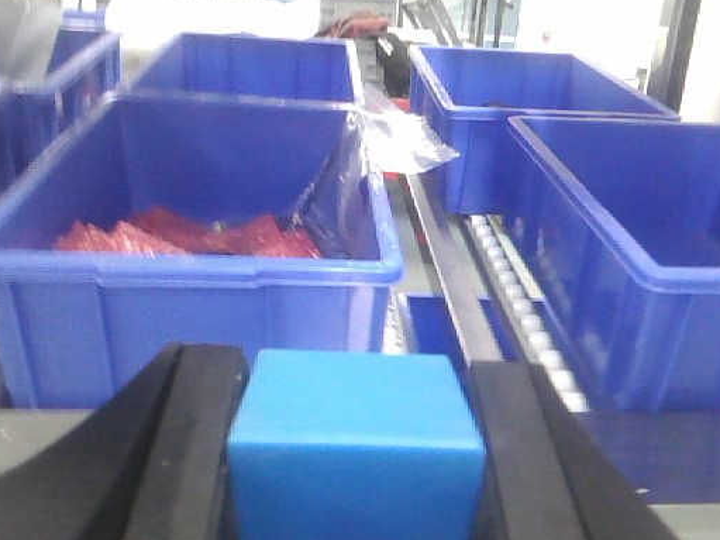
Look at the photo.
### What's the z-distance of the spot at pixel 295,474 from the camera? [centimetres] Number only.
9.4

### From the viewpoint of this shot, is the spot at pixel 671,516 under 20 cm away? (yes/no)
No.

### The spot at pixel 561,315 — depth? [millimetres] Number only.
796

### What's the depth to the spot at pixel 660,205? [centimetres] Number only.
103.5

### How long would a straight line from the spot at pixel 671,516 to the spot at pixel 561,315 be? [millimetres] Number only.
335

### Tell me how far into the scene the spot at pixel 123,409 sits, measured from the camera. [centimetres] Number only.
9.8

